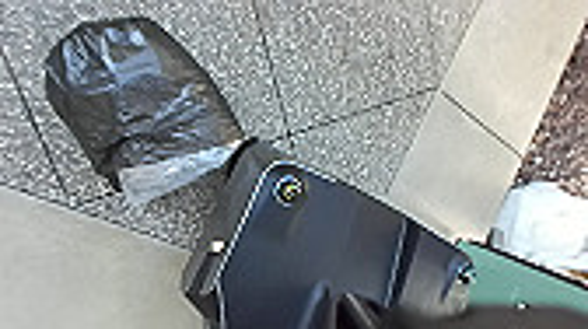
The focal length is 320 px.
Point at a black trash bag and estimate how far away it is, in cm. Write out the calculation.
Position in the image: (138, 99)
Opposite edges: (81, 143), (193, 64)
Apparent size = sqrt((193 - 81)**2 + (143 - 64)**2) = 137 px
True size ~ 25.2 cm
Depth = focal length * true size / apparent size = 320 * 25.2 / 137 = 58.9 cm
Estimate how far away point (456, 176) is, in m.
1.19
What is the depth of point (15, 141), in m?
0.66
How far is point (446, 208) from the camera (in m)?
1.19
